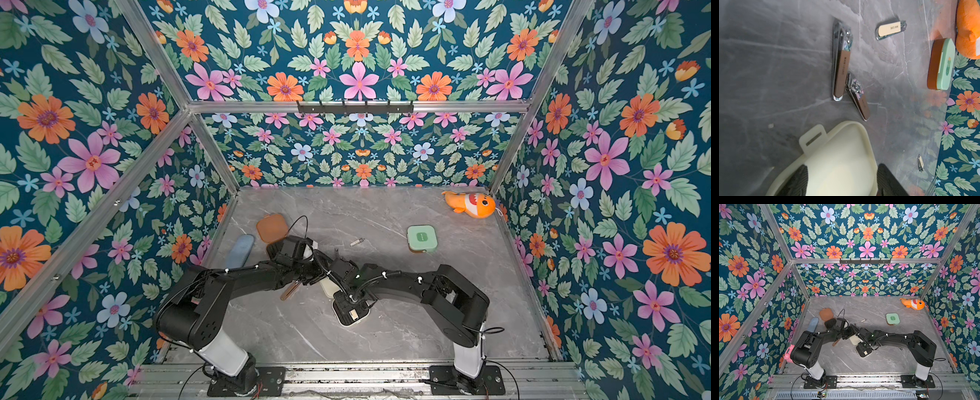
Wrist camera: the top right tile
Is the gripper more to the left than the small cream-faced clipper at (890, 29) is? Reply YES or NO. YES
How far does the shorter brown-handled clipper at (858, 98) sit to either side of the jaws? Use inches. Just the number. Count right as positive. 0.5
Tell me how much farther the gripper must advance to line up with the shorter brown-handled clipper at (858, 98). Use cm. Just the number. 4.7
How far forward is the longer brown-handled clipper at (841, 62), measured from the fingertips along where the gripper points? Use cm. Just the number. 4.2
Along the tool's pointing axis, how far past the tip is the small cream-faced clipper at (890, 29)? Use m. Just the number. 0.107
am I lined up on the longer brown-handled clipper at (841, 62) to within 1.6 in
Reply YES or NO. NO
